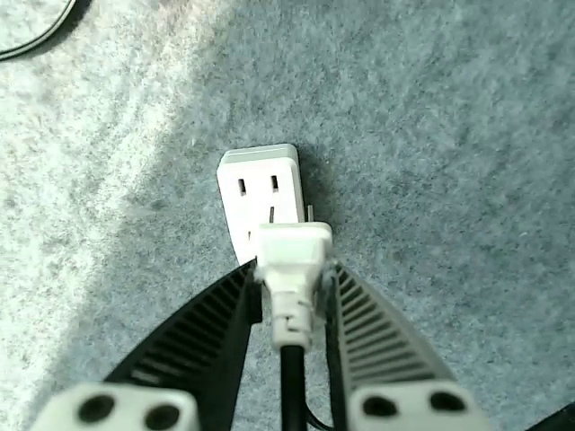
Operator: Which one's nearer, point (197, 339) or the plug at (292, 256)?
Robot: point (197, 339)
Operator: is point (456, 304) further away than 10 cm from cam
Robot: Yes.
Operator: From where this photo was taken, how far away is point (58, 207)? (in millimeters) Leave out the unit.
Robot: 177
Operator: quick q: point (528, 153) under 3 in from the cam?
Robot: No.
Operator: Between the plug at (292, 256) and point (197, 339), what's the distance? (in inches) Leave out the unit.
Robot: 1.6
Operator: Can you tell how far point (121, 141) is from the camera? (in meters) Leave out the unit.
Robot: 0.164
